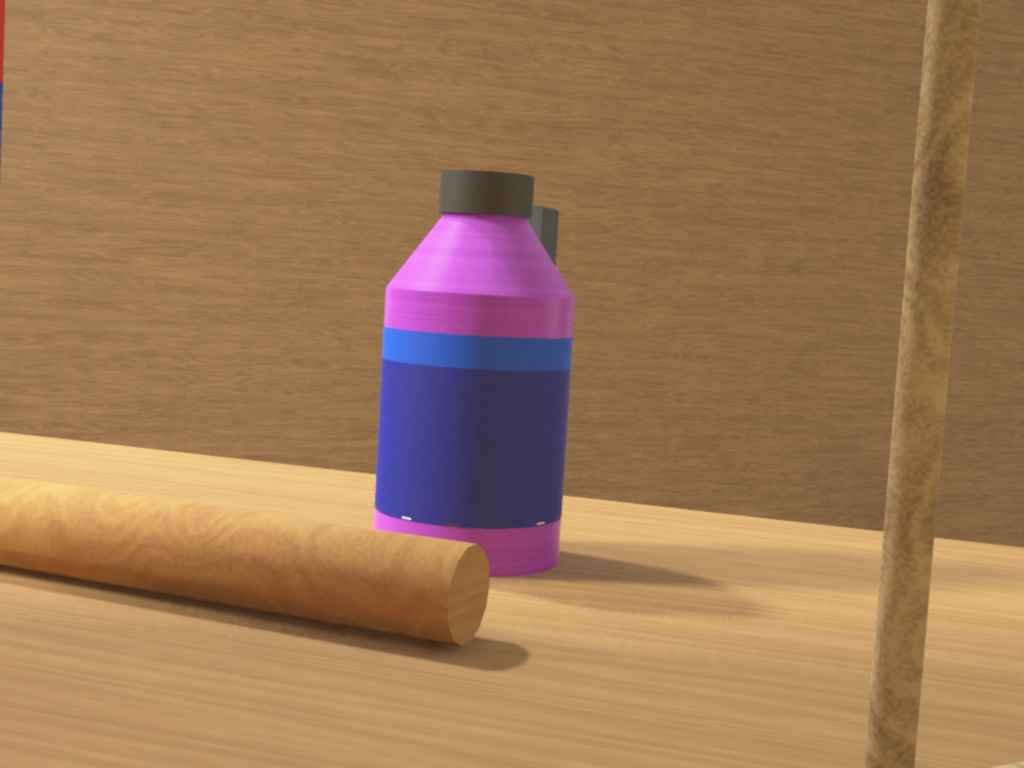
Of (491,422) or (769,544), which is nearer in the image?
(491,422)

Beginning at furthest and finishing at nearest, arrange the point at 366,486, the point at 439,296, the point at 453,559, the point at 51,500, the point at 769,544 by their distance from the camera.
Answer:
the point at 366,486, the point at 769,544, the point at 439,296, the point at 51,500, the point at 453,559

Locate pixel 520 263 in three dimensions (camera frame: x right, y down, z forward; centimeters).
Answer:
(0.3, -3.7, 40.7)

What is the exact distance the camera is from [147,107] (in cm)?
355.2

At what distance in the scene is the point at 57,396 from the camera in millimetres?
3545

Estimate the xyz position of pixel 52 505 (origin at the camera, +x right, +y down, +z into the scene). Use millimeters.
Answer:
(-125, 33, 365)

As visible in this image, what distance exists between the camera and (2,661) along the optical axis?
0.296m

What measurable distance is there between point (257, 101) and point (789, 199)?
5.589ft

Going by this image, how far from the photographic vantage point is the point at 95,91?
3.503 meters

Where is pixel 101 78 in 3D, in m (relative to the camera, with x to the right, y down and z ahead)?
(-1.077, -0.802, 3.505)

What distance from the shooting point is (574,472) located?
13.421 feet

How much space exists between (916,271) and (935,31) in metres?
0.036

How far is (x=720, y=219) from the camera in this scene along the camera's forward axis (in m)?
4.180

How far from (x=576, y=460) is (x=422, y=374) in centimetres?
370.0

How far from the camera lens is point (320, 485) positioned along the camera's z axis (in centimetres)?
55.5

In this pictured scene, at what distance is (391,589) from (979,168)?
14.908 ft

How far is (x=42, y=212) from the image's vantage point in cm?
348.7

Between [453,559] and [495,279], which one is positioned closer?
[453,559]

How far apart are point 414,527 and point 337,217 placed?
342.1 cm

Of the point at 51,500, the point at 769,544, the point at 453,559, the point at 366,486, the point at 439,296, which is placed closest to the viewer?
the point at 453,559

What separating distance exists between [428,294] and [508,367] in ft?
0.107

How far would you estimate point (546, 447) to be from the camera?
41.2 centimetres

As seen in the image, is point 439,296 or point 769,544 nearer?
point 439,296
